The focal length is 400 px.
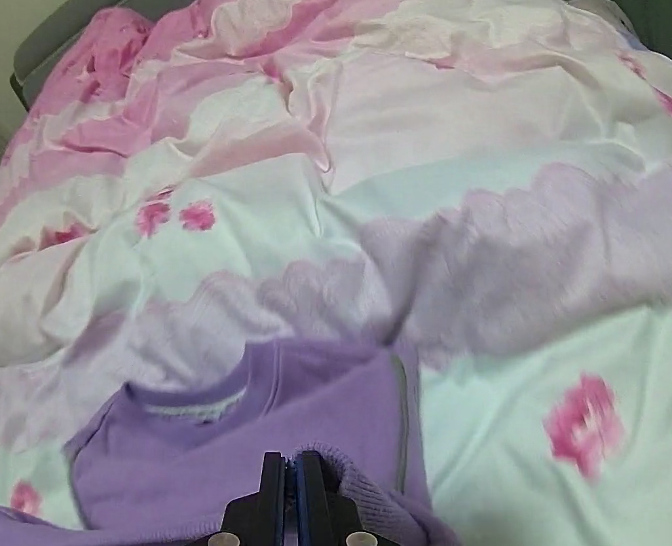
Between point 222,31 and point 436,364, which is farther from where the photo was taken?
point 222,31

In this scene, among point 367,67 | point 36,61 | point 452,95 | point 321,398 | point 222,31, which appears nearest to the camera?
point 321,398

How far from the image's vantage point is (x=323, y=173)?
0.371m

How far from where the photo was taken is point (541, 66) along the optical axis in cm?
33.2

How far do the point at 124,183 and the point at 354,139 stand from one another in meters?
0.304

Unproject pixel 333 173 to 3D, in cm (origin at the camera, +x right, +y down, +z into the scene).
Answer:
(-0.1, -9.3, 36.6)

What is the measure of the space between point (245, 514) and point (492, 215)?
22.8 cm

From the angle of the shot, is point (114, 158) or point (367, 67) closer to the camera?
point (367, 67)

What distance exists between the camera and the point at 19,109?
1522mm

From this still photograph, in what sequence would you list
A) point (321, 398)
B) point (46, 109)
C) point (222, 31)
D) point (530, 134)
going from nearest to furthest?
1. point (321, 398)
2. point (530, 134)
3. point (222, 31)
4. point (46, 109)

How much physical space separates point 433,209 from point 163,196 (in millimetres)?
252

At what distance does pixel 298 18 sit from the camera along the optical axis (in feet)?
1.830

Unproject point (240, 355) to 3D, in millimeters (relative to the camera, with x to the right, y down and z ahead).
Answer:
(-74, 63, 302)

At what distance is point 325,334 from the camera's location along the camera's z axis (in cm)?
28.9

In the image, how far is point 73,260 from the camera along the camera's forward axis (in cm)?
39.4

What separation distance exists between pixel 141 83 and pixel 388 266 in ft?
2.139

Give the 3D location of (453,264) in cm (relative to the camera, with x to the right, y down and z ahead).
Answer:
(7.7, -0.7, 25.9)

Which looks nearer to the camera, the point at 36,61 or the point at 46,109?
the point at 46,109

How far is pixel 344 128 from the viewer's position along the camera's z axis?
0.375 metres

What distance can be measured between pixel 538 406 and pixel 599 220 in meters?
0.139

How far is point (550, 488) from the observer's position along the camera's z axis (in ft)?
0.715

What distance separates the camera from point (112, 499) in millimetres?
254

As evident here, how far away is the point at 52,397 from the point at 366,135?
1.366 feet
